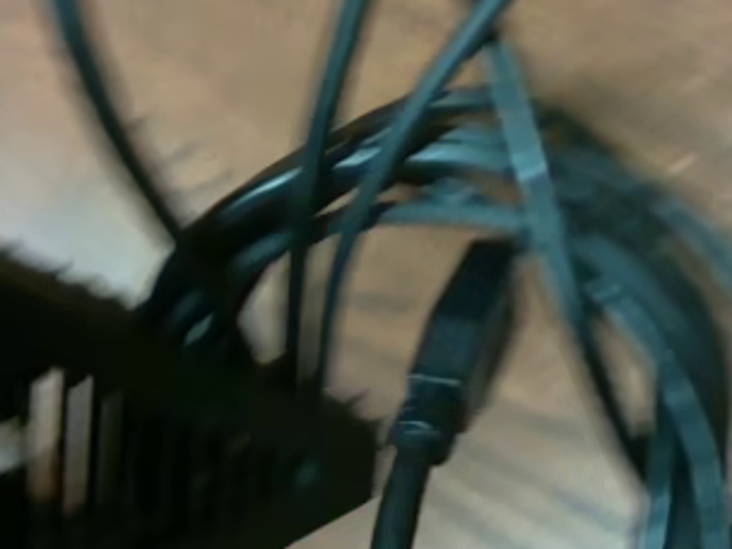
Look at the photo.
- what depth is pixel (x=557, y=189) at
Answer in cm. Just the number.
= 11.0
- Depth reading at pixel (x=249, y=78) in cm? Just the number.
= 33.6
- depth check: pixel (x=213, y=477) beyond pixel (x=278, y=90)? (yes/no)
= No
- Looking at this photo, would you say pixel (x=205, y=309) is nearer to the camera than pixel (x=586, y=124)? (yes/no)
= Yes
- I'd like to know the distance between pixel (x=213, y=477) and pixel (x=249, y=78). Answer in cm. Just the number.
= 24.7
